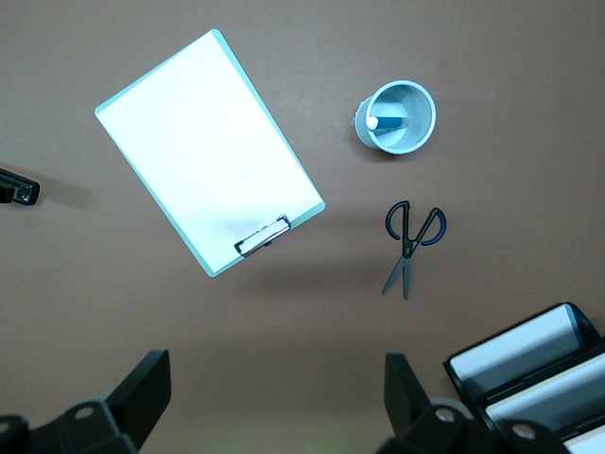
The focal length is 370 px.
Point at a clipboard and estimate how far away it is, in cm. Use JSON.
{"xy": [208, 151], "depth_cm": 55.7}
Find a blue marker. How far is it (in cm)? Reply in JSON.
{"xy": [385, 123], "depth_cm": 49.6}
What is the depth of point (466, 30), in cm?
53.5
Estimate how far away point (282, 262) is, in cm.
59.7
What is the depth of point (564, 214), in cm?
59.4
